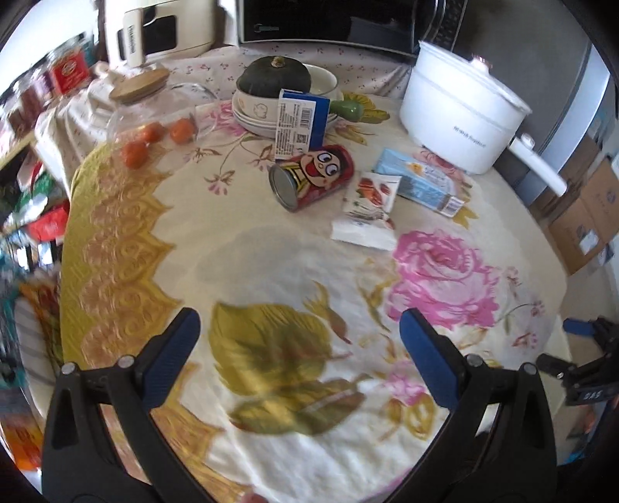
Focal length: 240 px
Is the camera more than 50 centimeters away from the spot at (341, 183)? Reply YES or NO.
Answer: NO
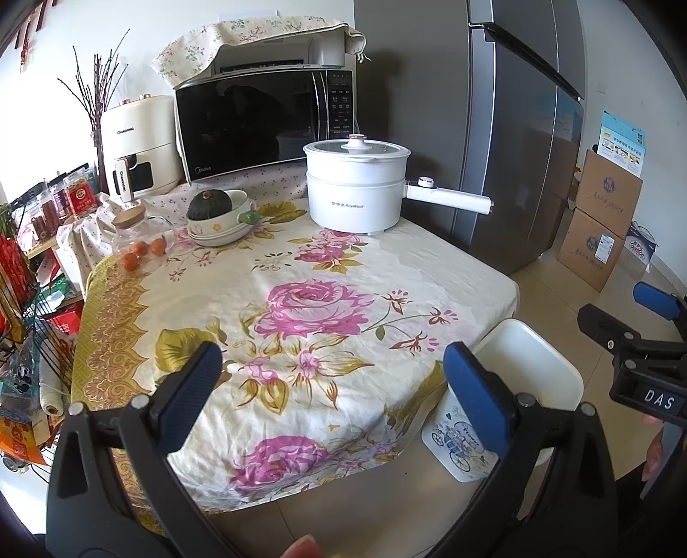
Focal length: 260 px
Is the camera more than 77 centimeters away from the spot at (456, 268)? Reply YES or NO.
Answer: NO
